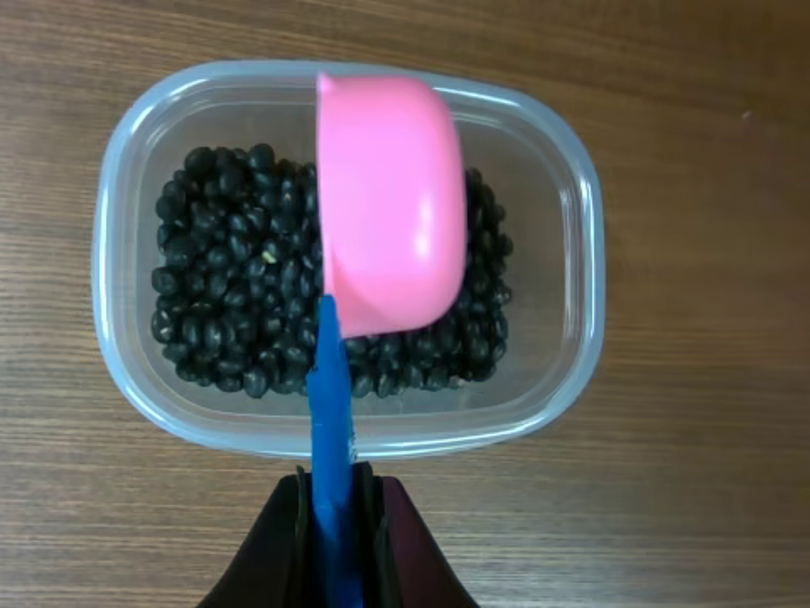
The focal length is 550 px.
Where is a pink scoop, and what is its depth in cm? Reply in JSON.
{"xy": [392, 183], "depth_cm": 12.5}
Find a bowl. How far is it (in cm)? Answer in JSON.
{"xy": [235, 103], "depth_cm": 17.0}
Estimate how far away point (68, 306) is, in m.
0.217
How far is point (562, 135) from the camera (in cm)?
18.1
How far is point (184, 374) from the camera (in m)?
0.180
